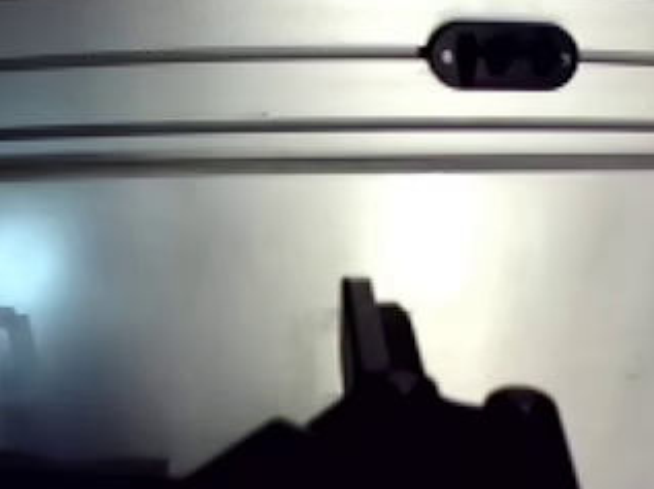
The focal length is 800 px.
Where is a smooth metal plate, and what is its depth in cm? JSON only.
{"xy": [335, 89], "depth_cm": 51.9}
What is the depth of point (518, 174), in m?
0.535
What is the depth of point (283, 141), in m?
0.535
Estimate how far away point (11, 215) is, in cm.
53.9
